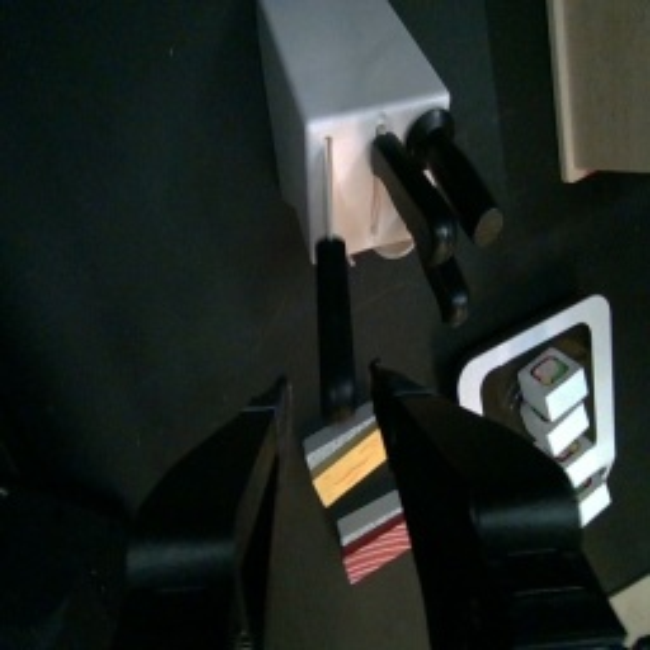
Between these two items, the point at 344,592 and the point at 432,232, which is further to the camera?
the point at 344,592

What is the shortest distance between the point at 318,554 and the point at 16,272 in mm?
302

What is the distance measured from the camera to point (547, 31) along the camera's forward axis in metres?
0.306

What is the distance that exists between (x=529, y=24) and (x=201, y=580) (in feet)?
1.177

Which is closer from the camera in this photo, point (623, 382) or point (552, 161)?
point (552, 161)

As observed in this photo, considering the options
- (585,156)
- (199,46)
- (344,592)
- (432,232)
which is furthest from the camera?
(344,592)

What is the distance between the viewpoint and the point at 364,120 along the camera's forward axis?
0.176 meters

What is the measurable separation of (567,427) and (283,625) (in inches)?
11.71

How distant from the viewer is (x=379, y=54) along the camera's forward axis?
19.7cm

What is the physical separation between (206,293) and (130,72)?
0.395 ft

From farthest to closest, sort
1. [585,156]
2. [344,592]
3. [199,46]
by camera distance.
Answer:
[344,592]
[585,156]
[199,46]

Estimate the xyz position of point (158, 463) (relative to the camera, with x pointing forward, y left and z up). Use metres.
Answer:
(0.328, 0.138, -0.084)

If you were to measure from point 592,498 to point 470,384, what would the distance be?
13.4 centimetres

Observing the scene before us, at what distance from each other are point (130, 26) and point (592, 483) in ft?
1.467

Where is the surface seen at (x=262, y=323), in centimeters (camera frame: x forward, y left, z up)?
(31.6, 5.0, 0.2)

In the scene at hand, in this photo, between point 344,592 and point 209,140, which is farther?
point 344,592

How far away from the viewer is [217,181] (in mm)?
284

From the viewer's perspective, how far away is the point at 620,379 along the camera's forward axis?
401 mm

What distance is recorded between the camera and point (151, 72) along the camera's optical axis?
26.0cm

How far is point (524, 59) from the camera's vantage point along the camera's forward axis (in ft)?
1.008

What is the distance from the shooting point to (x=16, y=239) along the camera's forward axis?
269 millimetres

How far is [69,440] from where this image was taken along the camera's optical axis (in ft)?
1.013

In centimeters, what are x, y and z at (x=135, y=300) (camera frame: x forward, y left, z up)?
(29.3, 14.1, 1.5)
